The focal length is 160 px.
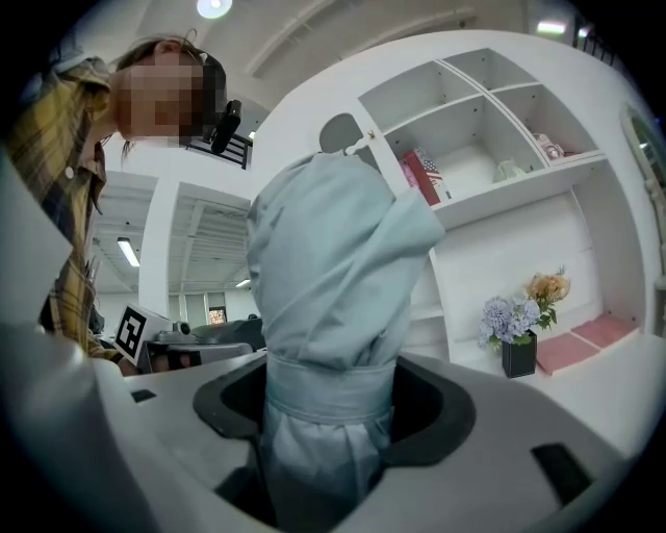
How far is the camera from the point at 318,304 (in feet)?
0.204

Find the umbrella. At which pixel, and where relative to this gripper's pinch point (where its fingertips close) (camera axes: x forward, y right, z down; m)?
(333,282), offset (-0.044, 0.007, -0.048)

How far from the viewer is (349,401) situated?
0.062m

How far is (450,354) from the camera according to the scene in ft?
1.020

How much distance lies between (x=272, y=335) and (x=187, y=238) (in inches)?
111.33

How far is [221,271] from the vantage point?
366.1 cm

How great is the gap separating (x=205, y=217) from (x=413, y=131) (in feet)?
8.468

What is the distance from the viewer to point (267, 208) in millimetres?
76

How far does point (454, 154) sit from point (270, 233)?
81.6 cm

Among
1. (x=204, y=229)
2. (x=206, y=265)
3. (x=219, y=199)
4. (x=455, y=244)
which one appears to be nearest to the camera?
(x=455, y=244)

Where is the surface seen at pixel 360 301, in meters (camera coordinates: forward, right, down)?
(0.065, 0.011, 0.013)

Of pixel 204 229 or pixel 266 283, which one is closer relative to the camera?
pixel 266 283

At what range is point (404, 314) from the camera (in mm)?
76

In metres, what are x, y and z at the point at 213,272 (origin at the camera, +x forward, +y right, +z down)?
(3.555, -3.143, 0.067)

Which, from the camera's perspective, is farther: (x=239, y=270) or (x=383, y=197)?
(x=239, y=270)

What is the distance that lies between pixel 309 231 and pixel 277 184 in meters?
0.040

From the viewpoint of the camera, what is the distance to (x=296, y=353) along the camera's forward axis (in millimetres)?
64

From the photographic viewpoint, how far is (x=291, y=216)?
0.222 ft
